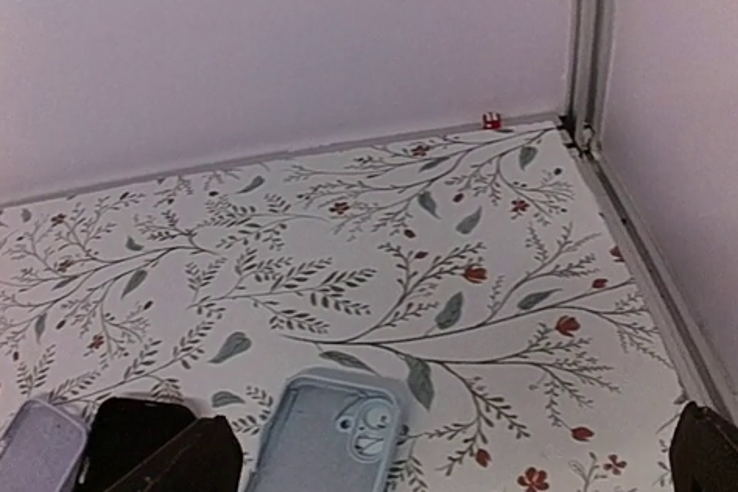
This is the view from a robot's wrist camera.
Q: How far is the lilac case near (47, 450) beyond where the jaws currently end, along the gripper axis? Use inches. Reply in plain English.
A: The approach depth from the fingertips to the lilac case near (47, 450) is about 3.6 in.
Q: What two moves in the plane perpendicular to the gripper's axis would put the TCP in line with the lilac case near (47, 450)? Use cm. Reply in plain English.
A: The alignment correction needed for the lilac case near (47, 450) in the gripper's frame is 26.8 cm left and 18.5 cm down.
